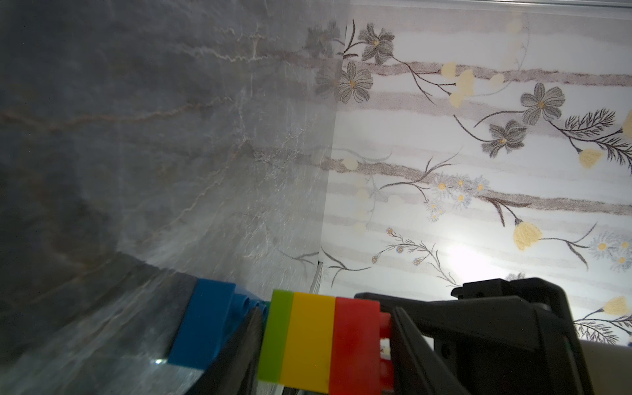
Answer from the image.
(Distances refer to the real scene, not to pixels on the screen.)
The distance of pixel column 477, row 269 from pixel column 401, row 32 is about 69 centimetres.
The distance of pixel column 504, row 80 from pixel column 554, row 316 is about 68 centimetres.
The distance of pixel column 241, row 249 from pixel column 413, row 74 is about 65 centimetres.
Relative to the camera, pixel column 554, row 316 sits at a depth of 11 centimetres.
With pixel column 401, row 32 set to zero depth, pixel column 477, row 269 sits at 9 centimetres.
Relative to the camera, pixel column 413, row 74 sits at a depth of 60 centimetres.
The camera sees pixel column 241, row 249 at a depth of 15 centimetres.
